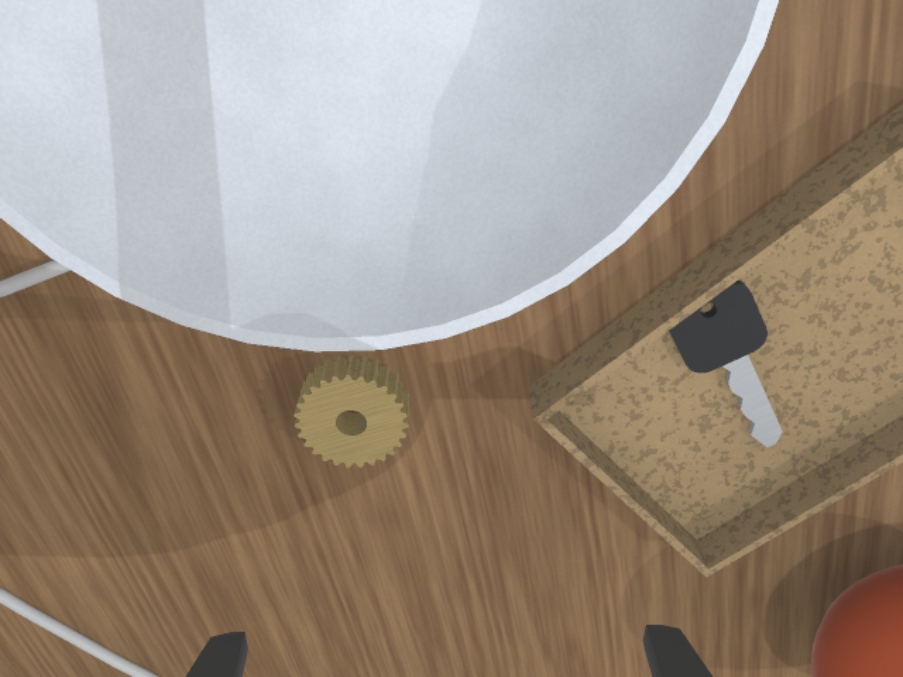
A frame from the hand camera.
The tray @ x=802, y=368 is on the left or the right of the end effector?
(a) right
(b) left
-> a
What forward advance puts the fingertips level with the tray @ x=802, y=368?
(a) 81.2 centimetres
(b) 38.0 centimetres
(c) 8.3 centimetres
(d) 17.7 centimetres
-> c
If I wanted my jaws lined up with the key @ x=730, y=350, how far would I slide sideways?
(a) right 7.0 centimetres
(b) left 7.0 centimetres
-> a
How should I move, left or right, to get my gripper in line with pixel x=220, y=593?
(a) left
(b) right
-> a
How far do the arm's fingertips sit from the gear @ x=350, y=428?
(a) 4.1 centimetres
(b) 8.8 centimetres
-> b
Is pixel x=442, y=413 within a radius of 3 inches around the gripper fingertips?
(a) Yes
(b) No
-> b
